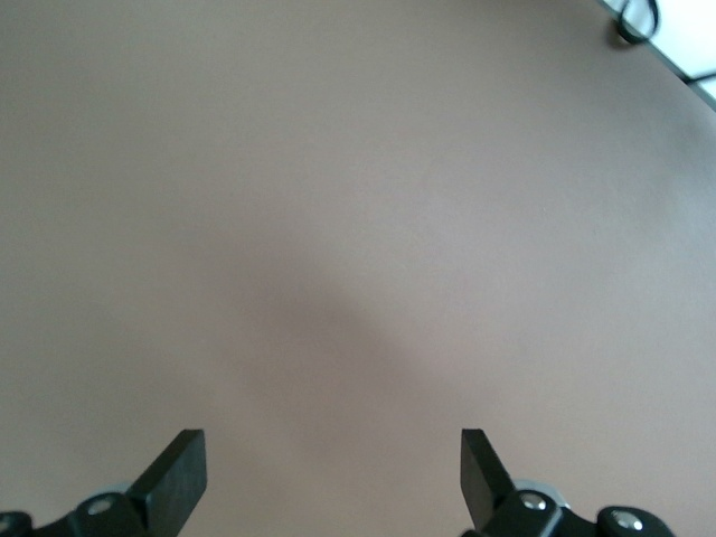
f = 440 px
Pixel (22,311) — depth? Tell me briefly.

Estimated at 45.2cm.

What's the camera depth reading for pixel (489,101)? Tell me briefly.

Roughly 39.4cm.

What's the depth to pixel (265,175)? Tell me briefly.

41.9cm, roughly.

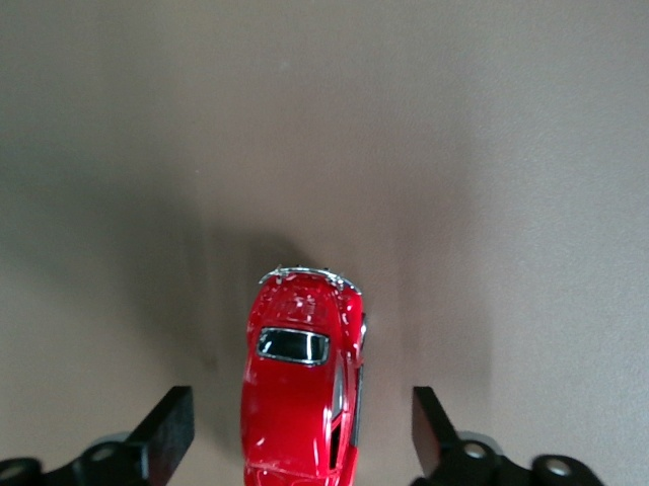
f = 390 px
Pixel (356,308) — depth? Tell me briefly.

Estimated at 14.2cm.

What's the camera depth reading for pixel (429,299)? Tell me briefly.

Roughly 14.8cm.

What's the depth to pixel (617,117)? Tell me briefly.

12.3cm, roughly.

